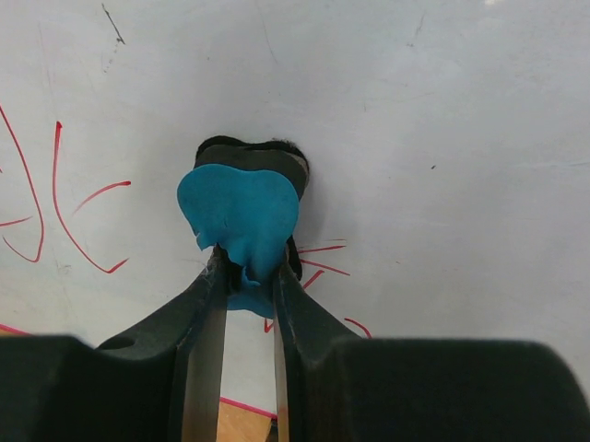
How far does the blue eraser at pixel (240, 217) lie from the point of view of this shot? 120 mm
Work out how far point (236, 186) is from the camera's viewpoint. 115 mm
Measure how far point (12, 43) and the blue eraser at pixel (240, 217) are from each other. 91 mm
How long would a straight line from point (240, 197) to point (450, 389) be? 91 mm
Camera distance of point (240, 197)? 116 mm
which one closer to camera, point (62, 228) or point (450, 389)? Point (450, 389)
